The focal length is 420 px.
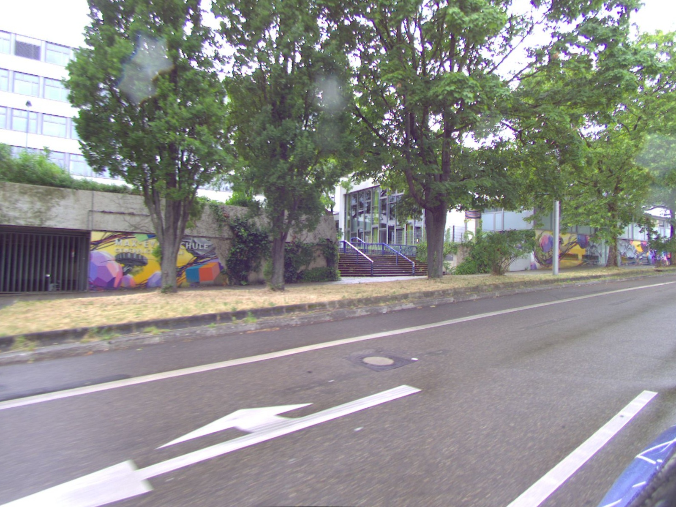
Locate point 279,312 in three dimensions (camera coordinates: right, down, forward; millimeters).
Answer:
(-1305, 1256, 9220)

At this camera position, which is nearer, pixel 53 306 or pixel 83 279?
pixel 53 306

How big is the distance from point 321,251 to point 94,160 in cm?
1261

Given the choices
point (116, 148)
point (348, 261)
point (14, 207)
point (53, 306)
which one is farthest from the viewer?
point (348, 261)

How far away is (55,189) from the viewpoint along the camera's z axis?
610 inches

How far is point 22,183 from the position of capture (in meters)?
14.9

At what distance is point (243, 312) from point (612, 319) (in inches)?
324

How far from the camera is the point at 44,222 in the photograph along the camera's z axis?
15.1m

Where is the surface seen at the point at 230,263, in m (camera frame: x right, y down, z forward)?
(-4.97, 0.47, 19.18)

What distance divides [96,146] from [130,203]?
6.65m

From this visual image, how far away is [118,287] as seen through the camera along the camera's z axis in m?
16.5

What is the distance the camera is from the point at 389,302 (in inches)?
448

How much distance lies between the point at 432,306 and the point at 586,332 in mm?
3953

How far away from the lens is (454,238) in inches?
1437

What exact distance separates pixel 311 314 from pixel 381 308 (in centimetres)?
219

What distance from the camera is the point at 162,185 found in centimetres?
1080

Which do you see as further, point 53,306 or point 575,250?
point 575,250

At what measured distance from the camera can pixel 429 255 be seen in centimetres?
1803

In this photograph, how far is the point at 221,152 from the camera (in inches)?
383

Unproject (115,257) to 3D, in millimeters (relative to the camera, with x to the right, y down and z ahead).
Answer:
(-9022, 174, 16477)

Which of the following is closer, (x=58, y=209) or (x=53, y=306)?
(x=53, y=306)

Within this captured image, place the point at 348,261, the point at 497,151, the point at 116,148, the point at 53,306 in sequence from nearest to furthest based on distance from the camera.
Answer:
the point at 53,306 < the point at 116,148 < the point at 497,151 < the point at 348,261

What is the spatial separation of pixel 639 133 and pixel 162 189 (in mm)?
24470
